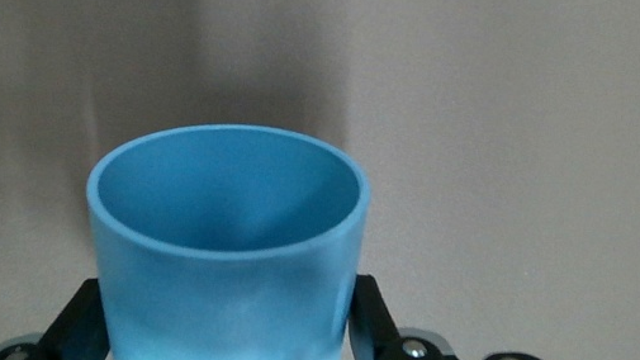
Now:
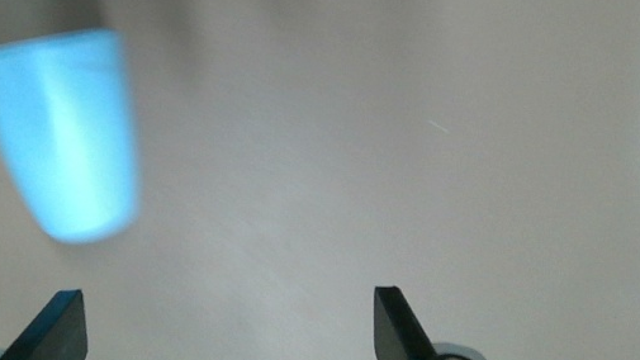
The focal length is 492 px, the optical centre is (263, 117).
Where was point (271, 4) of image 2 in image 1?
[505, 134]
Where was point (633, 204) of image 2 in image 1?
out of view
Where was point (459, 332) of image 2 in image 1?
out of view
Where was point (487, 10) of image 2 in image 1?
out of view
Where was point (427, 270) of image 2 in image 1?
out of view
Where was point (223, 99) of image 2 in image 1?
[396, 270]
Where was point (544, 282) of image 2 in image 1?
out of view
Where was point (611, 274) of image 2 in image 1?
out of view
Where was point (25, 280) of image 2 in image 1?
out of view
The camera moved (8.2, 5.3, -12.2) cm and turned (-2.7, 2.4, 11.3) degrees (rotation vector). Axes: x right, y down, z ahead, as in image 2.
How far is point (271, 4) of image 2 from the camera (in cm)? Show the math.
In image 1: (505, 134)
Lens distortion: small
Without the rotation = (505, 134) rotated by (2.7, -2.4, -11.3) degrees = (477, 66)
Shift in x = 477 - 271 = 206 px
Pixels from centre = 477 - 263 = 214 px
Depth = (focal length · move right - pixels from centre · move ahead) / shift = (492 · 8.2 - 214 · (-12.2)) / 206 = (4034.4 - (-2610.8)) / 206 = 6645.2 / 206 = 32.3 cm
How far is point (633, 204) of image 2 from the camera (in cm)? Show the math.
In image 1: out of view, so can't triangulate
Depth by eye ≈ 39.2 cm
